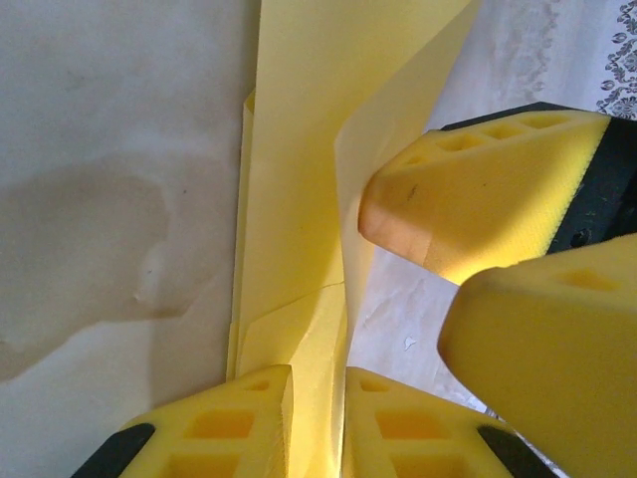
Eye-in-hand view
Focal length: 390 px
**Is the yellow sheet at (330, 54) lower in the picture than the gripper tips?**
No.

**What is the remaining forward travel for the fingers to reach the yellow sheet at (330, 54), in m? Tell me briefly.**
Roughly 0.031 meters.

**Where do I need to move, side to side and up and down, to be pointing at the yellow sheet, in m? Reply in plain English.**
Needs 0.003 meters right and 0.071 meters up to point at the yellow sheet.

